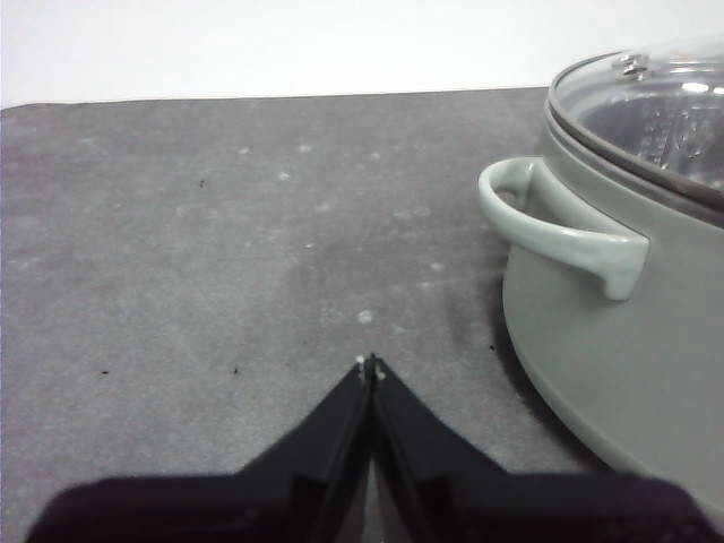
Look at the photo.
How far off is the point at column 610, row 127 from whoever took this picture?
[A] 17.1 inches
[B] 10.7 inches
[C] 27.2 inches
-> [B] 10.7 inches
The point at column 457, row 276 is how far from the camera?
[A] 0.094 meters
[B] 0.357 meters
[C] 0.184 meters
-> [B] 0.357 meters
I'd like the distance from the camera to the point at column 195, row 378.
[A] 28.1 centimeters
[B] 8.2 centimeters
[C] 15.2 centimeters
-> [A] 28.1 centimeters
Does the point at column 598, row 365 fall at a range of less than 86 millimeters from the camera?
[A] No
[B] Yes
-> [A] No
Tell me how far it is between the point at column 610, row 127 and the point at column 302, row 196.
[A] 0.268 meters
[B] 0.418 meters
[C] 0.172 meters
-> [A] 0.268 meters
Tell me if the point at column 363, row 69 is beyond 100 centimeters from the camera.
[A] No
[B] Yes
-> [A] No
